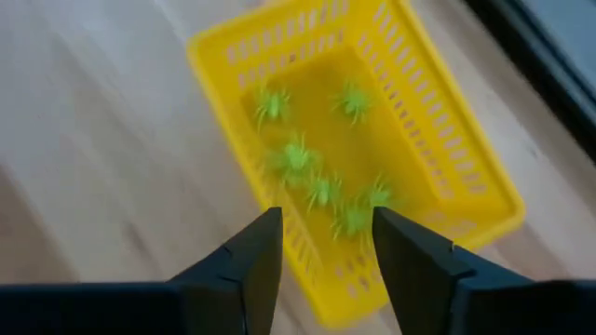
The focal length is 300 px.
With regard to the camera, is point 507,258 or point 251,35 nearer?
point 251,35

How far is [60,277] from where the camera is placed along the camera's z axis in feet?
0.593

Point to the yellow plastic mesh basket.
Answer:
[373, 159]

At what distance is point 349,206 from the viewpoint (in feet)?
0.640

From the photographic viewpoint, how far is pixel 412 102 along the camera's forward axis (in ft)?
0.593

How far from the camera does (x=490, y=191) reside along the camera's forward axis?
155 mm

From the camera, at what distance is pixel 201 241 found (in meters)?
0.189

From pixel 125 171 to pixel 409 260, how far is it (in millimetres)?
182

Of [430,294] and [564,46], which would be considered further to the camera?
[564,46]

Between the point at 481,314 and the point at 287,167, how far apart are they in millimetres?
150

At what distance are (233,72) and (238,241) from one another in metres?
0.125

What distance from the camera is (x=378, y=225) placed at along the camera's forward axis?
3.98 inches

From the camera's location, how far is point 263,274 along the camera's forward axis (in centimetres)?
7.5

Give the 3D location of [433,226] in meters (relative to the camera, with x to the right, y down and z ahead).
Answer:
(0.075, 0.034, 0.175)

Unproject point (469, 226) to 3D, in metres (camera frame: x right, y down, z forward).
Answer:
(0.085, 0.030, 0.155)

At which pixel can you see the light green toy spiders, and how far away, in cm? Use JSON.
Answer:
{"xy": [320, 186], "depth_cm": 19.5}

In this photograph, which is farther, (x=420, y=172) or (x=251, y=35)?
(x=420, y=172)

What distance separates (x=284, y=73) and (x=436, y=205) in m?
0.130

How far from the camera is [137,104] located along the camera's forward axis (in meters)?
0.196
